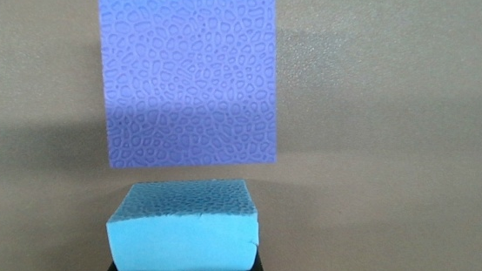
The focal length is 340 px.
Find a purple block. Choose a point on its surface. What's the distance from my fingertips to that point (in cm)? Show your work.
Where the fingertips would meet: at (189, 267), depth: about 16.4 cm
Purple block: at (189, 57), depth: about 11.3 cm
Forward = object depth - fingertip depth = 11.3 - 16.4 = -5.1 cm
Right of the fingertips: about 0.3 cm
Down from the fingertips: about -8.9 cm
Total distance = sqrt(forward^2 + right^2 + down^2) = sqrt((-5.1)^2 + 0.3^2 + (-8.9)^2) = 10.3 cm
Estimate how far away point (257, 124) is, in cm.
11.6
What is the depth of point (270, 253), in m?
0.185
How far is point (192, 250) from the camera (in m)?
0.127
